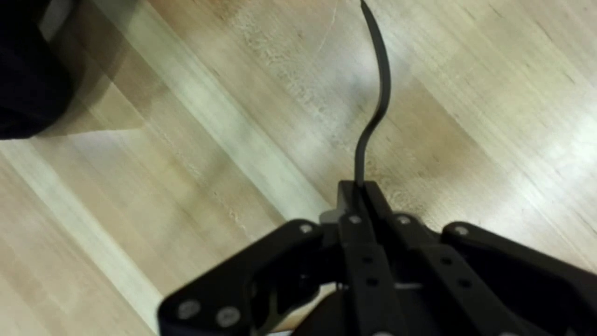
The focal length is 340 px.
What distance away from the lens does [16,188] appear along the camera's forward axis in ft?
0.813

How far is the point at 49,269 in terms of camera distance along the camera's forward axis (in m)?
0.255

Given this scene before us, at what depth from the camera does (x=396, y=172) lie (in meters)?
0.183

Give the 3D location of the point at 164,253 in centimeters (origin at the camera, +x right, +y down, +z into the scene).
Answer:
(-8.9, 5.7, 22.7)

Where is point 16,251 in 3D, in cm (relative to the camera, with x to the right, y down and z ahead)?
(-21.5, 6.4, 26.0)

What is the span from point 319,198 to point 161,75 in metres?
0.119

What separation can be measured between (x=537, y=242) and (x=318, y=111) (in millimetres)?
130

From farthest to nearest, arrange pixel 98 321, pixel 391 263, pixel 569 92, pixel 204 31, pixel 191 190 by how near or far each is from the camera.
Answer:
pixel 98 321 → pixel 191 190 → pixel 204 31 → pixel 569 92 → pixel 391 263

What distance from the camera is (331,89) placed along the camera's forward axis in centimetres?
18.3

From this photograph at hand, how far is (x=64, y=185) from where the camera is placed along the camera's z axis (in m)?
0.237

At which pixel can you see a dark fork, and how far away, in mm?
(383, 69), 175 mm

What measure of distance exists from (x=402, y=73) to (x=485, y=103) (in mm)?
42

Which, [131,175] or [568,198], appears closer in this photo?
[568,198]

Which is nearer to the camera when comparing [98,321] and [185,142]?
[185,142]

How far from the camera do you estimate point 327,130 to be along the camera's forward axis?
18.8 centimetres

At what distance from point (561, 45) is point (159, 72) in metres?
0.209

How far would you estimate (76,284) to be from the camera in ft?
0.824

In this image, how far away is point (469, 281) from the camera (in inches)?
3.46
